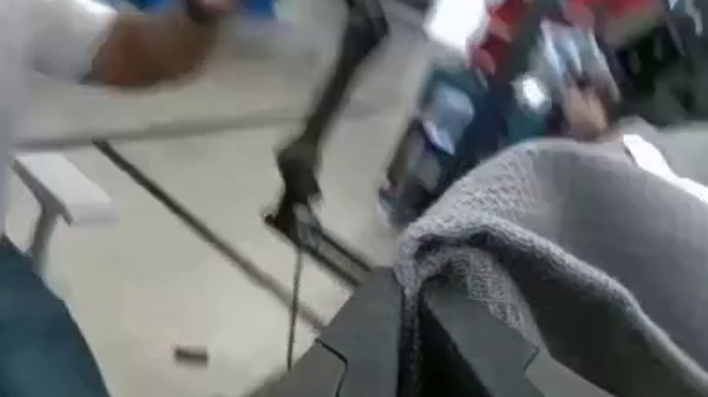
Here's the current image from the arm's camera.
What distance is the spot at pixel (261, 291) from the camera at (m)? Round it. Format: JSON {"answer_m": 2.3}
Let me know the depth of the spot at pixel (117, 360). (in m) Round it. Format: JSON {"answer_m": 1.8}
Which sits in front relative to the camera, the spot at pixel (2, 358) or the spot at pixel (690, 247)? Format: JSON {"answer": "spot at pixel (690, 247)"}
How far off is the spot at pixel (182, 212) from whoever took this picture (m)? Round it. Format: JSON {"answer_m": 2.5}
